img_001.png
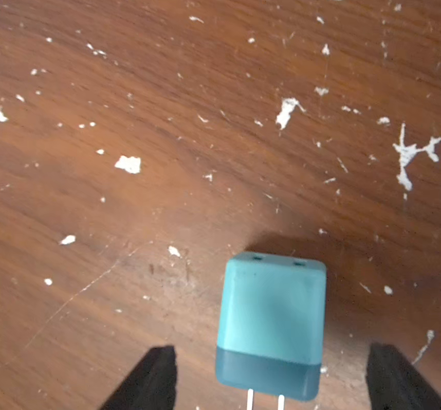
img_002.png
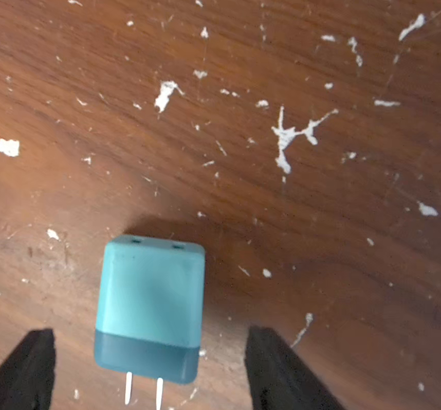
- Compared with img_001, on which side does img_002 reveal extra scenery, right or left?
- right
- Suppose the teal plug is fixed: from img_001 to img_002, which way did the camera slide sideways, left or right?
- right
